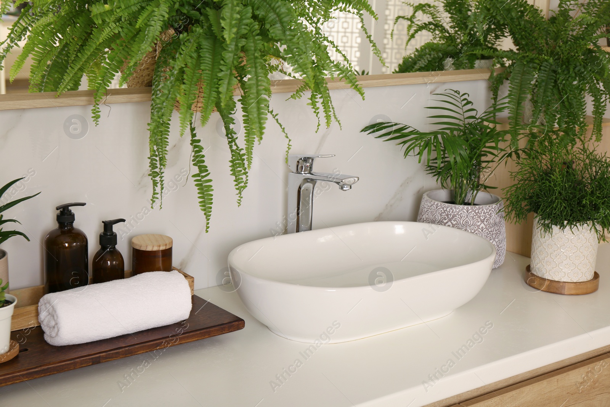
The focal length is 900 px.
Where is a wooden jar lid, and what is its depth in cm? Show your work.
Pixel: (152, 242)
Opposite edges: (131, 242), (173, 242)
Apparent span = 173 - 131 = 42 px
True span: about 8.2 cm
Depth = focal length * true span / apparent span = 900 * 8.2 / 42 = 175.7 cm
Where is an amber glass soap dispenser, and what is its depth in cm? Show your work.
Pixel: (66, 253)
Opposite edges: (63, 290), (68, 203)
Apparent span = sqrt((68 - 63)^2 + (290 - 203)^2) = 87 px
True span: about 16.2 cm
Depth = focal length * true span / apparent span = 900 * 16.2 / 87 = 167.6 cm
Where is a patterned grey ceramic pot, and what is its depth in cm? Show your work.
Pixel: (468, 217)
Opposite edges: (421, 198), (506, 232)
Apparent span = sqrt((506 - 421)^2 + (232 - 198)^2) = 92 px
True span: about 20.4 cm
Depth = focal length * true span / apparent span = 900 * 20.4 / 92 = 199.6 cm
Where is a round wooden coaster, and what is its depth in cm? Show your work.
Pixel: (562, 284)
Opposite edges: (525, 280), (598, 287)
Apparent span = sqrt((598 - 525)^2 + (287 - 280)^2) = 73 px
True span: about 15.9 cm
Depth = focal length * true span / apparent span = 900 * 15.9 / 73 = 196.0 cm
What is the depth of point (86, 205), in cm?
174.1
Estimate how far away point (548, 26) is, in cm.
205.5
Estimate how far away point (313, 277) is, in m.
1.883
